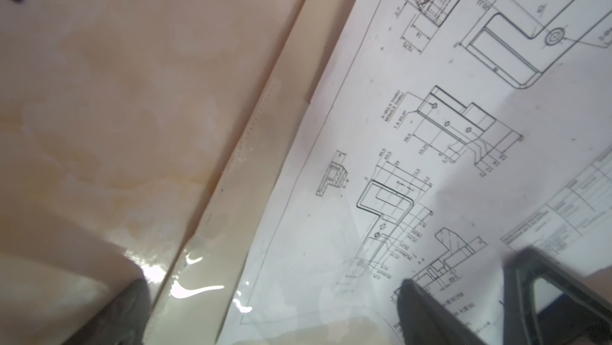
<question>In the wrist camera, up or down from the end effector centerline, how far is the drawing sheet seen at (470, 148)? (Unit: inches) No need to be exact.</question>
<answer>1 up</answer>
<question>Along the direction of approach, how far does the drawing sheet lie ahead of the tips? (Unit: inches) No need to be exact. Number only.</question>
<answer>2</answer>
<question>Is the drawing sheet sitting left or right of the fingertips?</question>
<answer>right</answer>
